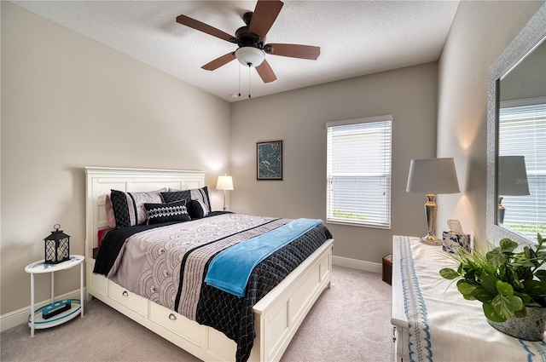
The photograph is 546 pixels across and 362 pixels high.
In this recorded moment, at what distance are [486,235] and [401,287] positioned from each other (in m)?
0.64

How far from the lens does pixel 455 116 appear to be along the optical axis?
6.64ft

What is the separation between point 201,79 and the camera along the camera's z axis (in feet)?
11.7

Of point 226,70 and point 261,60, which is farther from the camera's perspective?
point 226,70

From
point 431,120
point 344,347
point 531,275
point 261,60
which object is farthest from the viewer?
point 431,120

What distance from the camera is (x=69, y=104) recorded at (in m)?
2.40

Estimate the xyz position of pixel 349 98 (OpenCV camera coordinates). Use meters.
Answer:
(1.17, -1.27, 3.43)

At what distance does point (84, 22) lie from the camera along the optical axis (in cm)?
229

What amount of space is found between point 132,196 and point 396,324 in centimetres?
272

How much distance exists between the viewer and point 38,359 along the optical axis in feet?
5.52

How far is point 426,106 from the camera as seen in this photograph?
2.96m

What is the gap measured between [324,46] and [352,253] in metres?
2.87

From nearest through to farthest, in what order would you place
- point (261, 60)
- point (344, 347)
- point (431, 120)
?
point (344, 347) < point (261, 60) < point (431, 120)

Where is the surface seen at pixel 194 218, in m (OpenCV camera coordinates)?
(-1.06, 0.50, 3.00)

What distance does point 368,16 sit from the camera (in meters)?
2.15

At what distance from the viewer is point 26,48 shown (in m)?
2.11

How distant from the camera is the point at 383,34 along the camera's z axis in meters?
2.40

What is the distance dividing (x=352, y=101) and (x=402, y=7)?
1427 millimetres

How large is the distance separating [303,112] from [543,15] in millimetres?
3116

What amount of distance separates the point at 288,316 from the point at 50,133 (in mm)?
2884

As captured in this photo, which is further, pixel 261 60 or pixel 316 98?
pixel 316 98

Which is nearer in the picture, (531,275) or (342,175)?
(531,275)

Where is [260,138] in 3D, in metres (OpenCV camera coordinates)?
(-0.23, -0.81, 4.25)
